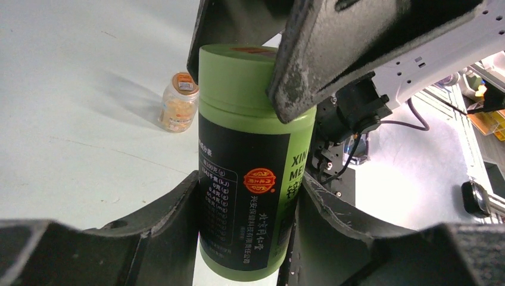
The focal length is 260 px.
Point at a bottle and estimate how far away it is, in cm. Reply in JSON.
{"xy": [256, 167], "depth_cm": 9.8}
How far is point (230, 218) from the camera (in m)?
0.110
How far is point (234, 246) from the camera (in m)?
0.116
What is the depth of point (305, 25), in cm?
6.9
